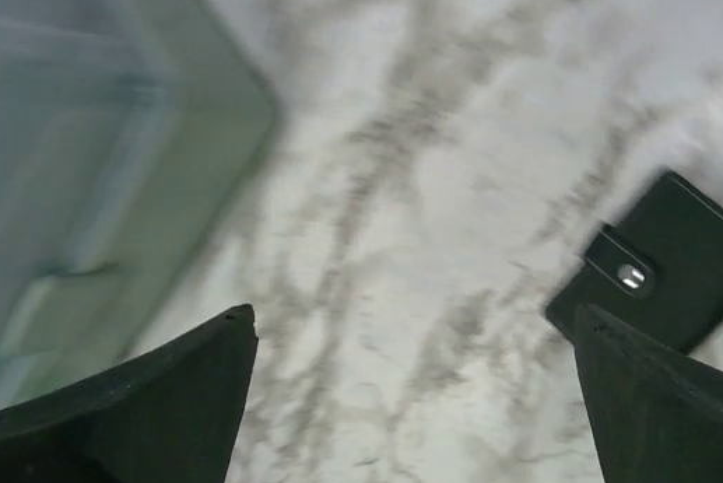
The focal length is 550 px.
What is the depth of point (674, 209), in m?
0.271
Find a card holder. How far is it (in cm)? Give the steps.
Pixel: (676, 268)
Endpoints: (604, 225), (710, 330)
Apparent size = sqrt((710 - 604)^2 + (330 - 225)^2) = 149 px
Physical size: about 7.4 cm
Depth = focal length * physical size / apparent size = 550 * 7.4 / 149 = 27.3 cm
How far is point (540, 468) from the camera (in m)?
0.344
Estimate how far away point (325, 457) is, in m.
0.435
